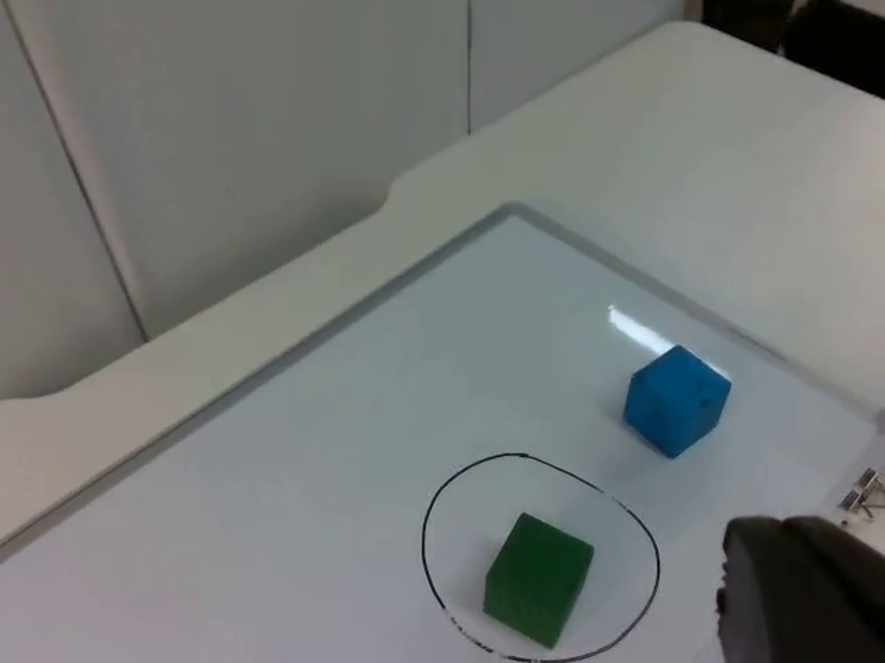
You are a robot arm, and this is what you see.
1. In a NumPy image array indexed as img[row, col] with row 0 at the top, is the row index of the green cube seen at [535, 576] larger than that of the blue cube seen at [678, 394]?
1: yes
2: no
1
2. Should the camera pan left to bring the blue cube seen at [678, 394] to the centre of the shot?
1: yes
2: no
2
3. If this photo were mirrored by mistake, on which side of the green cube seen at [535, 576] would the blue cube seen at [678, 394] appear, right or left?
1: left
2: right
1
